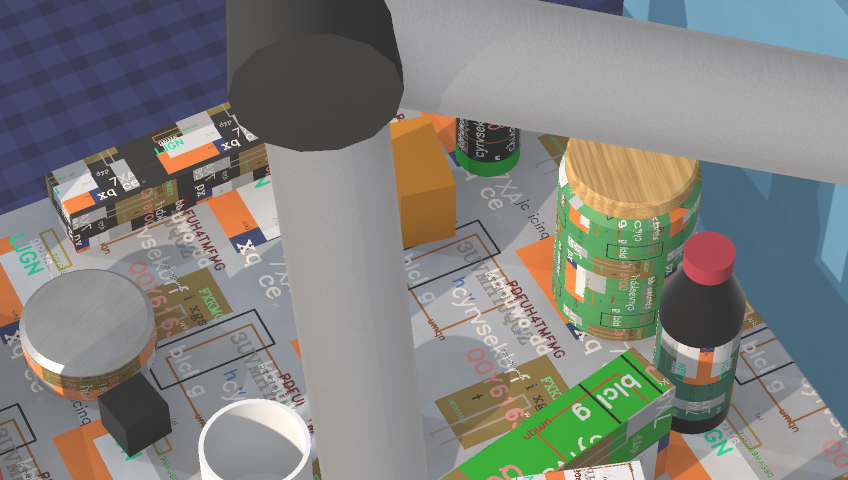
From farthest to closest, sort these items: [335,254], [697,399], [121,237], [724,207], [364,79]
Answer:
[724,207] > [121,237] > [697,399] > [335,254] > [364,79]

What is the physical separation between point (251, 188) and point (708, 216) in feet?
1.194

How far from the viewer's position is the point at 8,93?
274.5 centimetres

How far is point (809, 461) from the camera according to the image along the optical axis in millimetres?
1572

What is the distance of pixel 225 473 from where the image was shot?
1.546 meters

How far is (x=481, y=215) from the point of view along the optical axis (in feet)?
5.566

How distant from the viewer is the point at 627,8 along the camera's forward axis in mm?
1869

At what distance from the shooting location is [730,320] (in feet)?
4.936

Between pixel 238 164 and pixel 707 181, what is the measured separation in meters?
0.366

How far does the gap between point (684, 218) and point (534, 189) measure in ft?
0.606

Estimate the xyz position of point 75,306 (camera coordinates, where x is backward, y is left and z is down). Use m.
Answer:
(-1.604, 0.220, 0.042)

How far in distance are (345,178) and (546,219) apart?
2.648 ft

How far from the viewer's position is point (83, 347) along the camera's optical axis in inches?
62.37

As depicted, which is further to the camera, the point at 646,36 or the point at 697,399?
the point at 697,399

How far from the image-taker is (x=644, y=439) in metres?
1.513

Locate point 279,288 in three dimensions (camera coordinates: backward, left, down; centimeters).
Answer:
(-165.8, 9.4, 3.2)

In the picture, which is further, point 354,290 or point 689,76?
point 354,290
